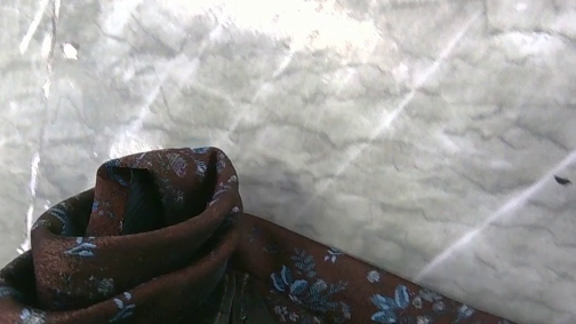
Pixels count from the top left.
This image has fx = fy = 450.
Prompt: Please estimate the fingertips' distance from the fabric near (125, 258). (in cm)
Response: 6.4 cm

